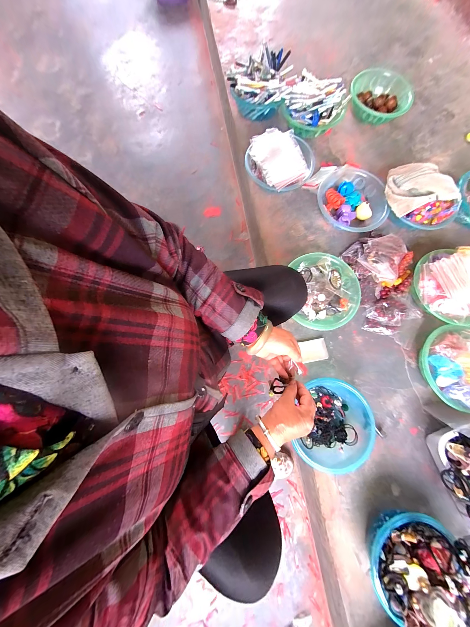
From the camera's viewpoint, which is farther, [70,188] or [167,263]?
[167,263]

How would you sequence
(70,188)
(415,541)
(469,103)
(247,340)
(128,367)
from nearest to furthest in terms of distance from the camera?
(70,188)
(128,367)
(247,340)
(415,541)
(469,103)

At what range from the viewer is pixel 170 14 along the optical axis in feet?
3.771

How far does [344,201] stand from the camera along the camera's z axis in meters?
0.676

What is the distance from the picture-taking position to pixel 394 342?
2.060 feet

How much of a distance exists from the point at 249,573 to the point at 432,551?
1.603 ft

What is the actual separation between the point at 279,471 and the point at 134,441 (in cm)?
71.2

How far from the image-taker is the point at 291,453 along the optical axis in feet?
2.422

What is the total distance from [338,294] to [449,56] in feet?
4.352

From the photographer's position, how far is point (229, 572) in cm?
30.7

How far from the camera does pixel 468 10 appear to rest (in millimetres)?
925

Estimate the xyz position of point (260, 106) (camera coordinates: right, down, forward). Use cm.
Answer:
(9.4, -76.7, 74.2)

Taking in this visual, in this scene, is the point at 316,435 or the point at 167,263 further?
the point at 316,435

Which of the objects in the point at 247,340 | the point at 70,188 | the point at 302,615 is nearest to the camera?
the point at 70,188

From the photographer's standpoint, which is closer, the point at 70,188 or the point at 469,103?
the point at 70,188

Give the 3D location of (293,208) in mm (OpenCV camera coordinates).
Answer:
(216, -386, 738)

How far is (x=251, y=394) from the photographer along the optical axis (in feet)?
2.565

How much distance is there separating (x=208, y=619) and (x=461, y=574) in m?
0.748

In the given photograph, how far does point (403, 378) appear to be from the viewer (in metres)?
0.621

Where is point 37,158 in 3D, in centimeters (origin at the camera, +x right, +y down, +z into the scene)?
(-13.2, -10.3, 13.4)

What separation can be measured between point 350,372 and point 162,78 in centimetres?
174.9

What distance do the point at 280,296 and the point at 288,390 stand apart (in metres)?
0.179

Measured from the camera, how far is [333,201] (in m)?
0.690
